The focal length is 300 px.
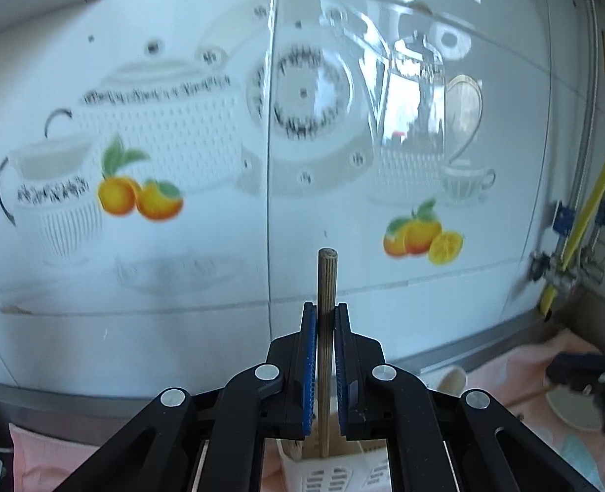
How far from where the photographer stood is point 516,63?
8.56 inches

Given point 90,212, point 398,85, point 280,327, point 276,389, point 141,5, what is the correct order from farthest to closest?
point 280,327, point 398,85, point 90,212, point 141,5, point 276,389

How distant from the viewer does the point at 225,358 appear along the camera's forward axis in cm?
26.3

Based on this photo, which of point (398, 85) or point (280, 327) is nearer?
point (398, 85)

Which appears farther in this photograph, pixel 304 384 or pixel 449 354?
pixel 449 354

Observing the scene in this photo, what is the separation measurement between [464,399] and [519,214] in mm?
330

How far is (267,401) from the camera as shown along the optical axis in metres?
0.073

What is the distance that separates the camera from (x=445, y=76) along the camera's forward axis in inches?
8.20

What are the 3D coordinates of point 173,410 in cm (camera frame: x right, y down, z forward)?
(-3.2, 4.0, 6.2)

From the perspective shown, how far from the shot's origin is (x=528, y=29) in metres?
0.202

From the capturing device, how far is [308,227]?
232mm

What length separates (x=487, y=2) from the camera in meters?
0.183

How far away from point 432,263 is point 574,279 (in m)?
0.234

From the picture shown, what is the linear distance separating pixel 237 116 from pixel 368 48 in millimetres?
108

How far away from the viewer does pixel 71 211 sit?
176mm

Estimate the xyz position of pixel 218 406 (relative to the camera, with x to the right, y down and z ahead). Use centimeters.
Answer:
(-2.1, 3.9, 6.5)

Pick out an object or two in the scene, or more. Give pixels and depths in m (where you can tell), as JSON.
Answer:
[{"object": "upright wooden chopstick", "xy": [326, 281]}, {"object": "white utensil holder", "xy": [323, 479], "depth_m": 0.214}]

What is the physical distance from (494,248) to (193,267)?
0.316 m
